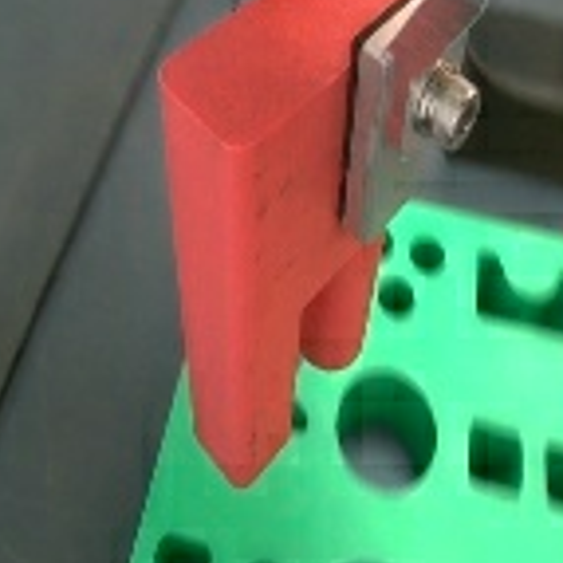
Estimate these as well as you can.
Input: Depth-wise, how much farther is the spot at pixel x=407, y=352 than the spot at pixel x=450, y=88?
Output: Something like 9 inches.
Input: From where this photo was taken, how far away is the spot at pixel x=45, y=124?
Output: That's 17 inches.
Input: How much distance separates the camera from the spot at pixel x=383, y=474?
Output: The depth is 14 inches.
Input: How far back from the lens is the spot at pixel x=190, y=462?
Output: It's roughly 12 inches from the lens.
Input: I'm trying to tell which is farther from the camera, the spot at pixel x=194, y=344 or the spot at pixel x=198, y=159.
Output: The spot at pixel x=194, y=344 is farther.
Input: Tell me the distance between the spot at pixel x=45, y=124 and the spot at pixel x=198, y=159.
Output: Approximately 14 inches.
